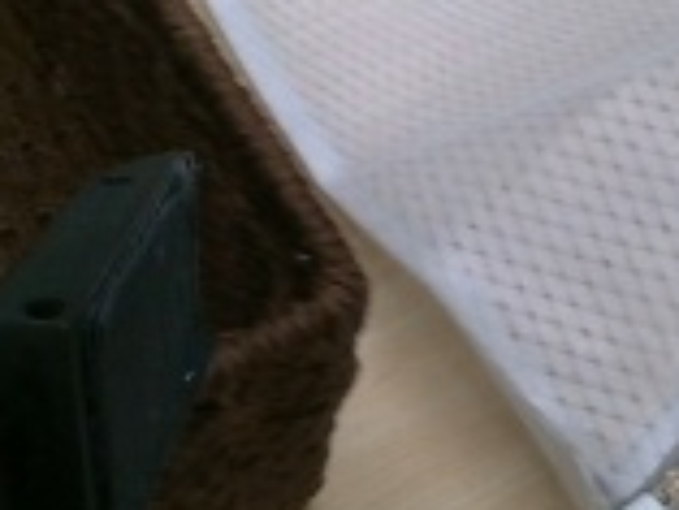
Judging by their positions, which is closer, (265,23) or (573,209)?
(573,209)

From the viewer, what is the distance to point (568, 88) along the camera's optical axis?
0.320 meters

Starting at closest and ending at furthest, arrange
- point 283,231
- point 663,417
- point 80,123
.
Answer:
point 283,231
point 663,417
point 80,123

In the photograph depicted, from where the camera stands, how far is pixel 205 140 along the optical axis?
175 millimetres

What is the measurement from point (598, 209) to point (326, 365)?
12.2cm

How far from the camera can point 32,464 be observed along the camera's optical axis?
0.079 metres

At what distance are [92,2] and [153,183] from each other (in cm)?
13.0

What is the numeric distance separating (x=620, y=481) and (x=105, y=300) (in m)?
0.184

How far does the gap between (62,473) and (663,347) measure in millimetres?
191

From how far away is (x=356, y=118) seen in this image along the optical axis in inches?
12.08

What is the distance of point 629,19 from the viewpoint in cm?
33.8

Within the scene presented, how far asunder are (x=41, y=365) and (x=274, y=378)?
7.8 centimetres

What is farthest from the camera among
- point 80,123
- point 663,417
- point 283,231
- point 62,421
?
point 80,123

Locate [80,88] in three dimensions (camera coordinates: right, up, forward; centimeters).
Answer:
(-7.8, 5.0, 28.7)

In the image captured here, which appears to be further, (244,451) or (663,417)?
(663,417)

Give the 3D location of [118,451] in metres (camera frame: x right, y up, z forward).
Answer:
(-0.019, -0.017, 0.081)

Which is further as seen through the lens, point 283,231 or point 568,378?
point 568,378

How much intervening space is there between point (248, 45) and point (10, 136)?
0.082 m

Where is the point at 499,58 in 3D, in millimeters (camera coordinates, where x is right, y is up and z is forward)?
(56, 69, 324)

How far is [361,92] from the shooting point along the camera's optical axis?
0.312 meters

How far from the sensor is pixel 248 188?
162mm

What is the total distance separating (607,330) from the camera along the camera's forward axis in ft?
0.799

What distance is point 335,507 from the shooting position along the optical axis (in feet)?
0.821
